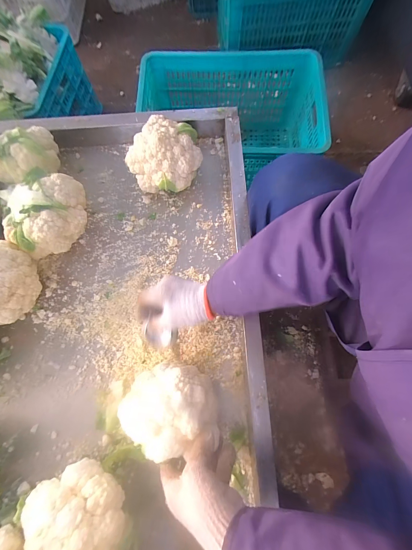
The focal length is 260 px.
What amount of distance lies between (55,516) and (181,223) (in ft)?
1.712

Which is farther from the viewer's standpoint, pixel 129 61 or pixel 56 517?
pixel 129 61

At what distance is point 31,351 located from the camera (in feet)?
1.734

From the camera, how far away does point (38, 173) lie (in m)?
0.490

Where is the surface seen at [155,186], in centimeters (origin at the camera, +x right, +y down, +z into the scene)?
(-10.8, -19.0, 55.9)

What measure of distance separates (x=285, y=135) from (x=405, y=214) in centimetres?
95.0

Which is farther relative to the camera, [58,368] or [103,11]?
[103,11]

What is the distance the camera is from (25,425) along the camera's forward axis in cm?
49.8

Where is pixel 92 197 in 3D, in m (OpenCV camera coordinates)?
(-0.263, -0.180, 0.605)

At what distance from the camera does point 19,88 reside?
68.2cm

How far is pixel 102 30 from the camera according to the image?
108.3 centimetres

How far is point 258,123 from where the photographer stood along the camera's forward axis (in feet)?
3.324

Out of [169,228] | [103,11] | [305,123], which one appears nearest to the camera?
[169,228]

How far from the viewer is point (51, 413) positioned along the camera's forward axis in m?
0.500

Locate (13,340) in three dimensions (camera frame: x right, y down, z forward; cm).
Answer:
(-39.4, 13.4, 53.4)

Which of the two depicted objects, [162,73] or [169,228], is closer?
[169,228]

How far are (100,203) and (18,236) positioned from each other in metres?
0.184

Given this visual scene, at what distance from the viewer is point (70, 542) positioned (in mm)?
343

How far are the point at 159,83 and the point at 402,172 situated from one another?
82.7 cm

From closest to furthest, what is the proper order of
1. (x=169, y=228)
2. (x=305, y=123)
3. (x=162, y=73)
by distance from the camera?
(x=169, y=228) → (x=162, y=73) → (x=305, y=123)

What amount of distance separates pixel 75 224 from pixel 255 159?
0.502 meters

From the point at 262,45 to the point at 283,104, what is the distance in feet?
1.450

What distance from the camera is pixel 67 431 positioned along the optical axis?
492 mm
